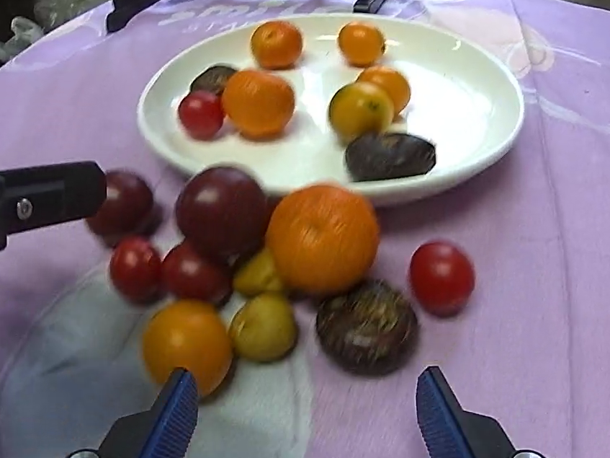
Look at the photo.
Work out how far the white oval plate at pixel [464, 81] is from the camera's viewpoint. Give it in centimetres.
30 cm
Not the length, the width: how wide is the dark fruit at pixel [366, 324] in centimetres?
4 cm
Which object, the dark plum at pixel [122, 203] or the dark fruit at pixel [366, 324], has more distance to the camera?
The dark plum
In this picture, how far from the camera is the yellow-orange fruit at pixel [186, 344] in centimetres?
15 cm
